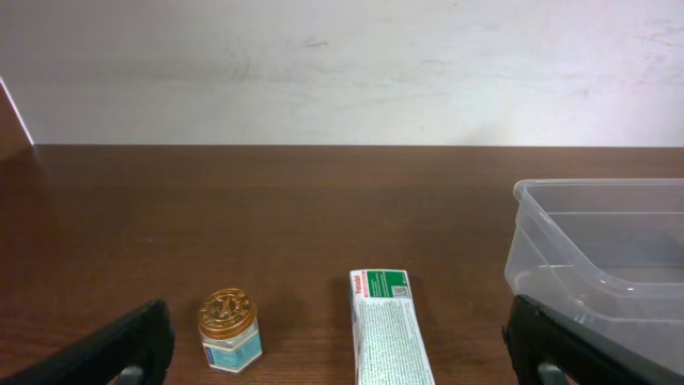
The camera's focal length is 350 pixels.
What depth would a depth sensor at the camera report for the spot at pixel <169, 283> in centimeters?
33.5 cm
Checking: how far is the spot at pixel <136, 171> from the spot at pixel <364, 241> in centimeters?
38.6 cm
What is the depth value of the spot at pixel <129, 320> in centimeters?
7.9 cm
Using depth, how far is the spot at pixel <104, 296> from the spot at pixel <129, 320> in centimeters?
30.5 cm
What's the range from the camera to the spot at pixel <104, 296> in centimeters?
32.0 cm
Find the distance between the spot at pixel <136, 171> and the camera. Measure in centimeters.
53.7 cm
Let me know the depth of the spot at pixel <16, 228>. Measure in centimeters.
41.2 cm
